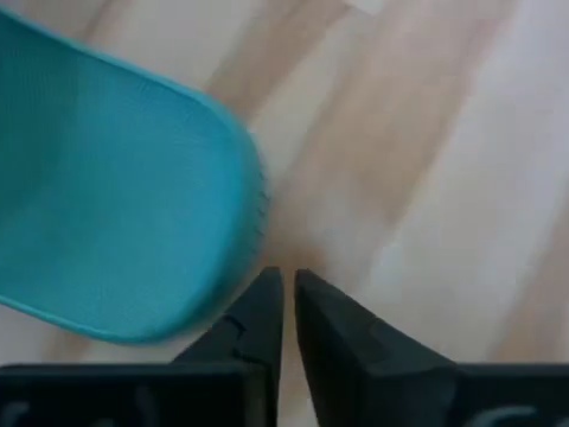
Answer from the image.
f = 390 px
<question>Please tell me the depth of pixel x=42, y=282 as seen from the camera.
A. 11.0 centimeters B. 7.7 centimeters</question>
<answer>A.</answer>
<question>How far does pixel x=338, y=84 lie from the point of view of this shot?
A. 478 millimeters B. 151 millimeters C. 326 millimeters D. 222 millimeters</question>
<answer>B.</answer>
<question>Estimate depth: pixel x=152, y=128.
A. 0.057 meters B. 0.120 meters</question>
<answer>B.</answer>
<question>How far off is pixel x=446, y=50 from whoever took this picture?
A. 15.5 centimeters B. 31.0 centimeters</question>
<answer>A.</answer>
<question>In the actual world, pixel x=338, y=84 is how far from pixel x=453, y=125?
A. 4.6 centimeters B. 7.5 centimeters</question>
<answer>A.</answer>
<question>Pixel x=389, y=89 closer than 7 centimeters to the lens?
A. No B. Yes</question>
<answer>A.</answer>
